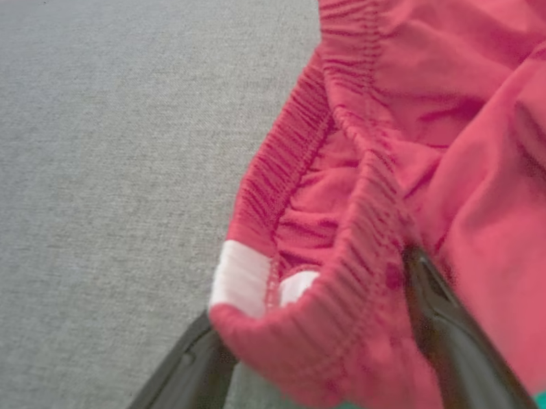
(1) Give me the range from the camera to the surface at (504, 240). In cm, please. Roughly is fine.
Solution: 8cm.
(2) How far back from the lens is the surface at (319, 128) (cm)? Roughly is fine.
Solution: 12cm.
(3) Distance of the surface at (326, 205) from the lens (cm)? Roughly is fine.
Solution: 11cm.
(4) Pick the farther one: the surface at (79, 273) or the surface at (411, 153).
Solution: The surface at (79, 273).
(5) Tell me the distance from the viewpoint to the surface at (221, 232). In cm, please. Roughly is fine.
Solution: 12cm.
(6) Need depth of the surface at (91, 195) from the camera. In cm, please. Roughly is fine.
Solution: 14cm.
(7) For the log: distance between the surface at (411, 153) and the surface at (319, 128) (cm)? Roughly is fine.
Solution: 3cm.
